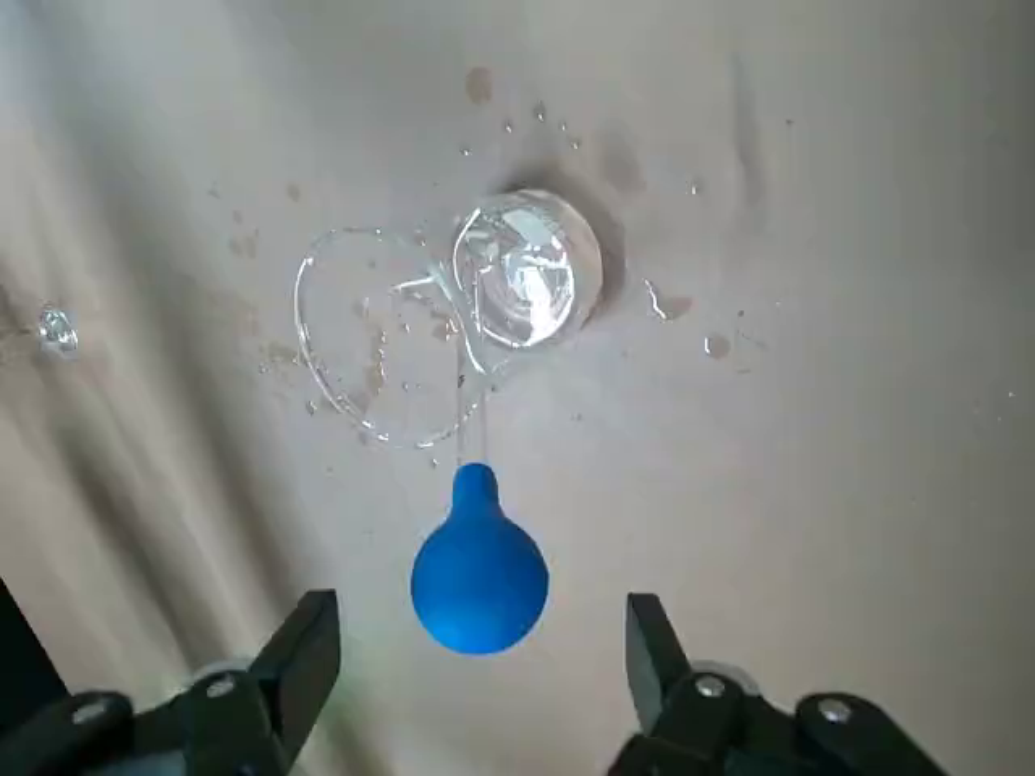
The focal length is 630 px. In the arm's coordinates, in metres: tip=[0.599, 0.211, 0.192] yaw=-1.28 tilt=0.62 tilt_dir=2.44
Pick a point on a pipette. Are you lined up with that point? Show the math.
Pipette: at (481, 574)
Where the gripper would land if lowered vertically: (485, 609)
Offset right in the picture ≈ 0.004 m
Offset up in the picture ≈ 0.017 m
Picture right, in the arm's axes = (cos(yaw), sin(yaw)) = (cos(-1.28), sin(-1.28)) = (0.287, -0.958)
Picture up, in the arm's axes = (-sin(yaw), cos(yaw)) = (0.958, 0.287)
Move = offset right · picture right + offset up · picture up = 0.004 · (0.287, -0.958) + 0.017 · (0.958, 0.287) = (0.017, 0.001) m
Goal = tip + move = (0.599, 0.211) + (0.017, 0.001) = (0.616, 0.212) m
Distance to move = √(0.017² + 0.001²) = 0.017 m
Lined up (within 0.02 m)? 0.017 < 0.02, so yes
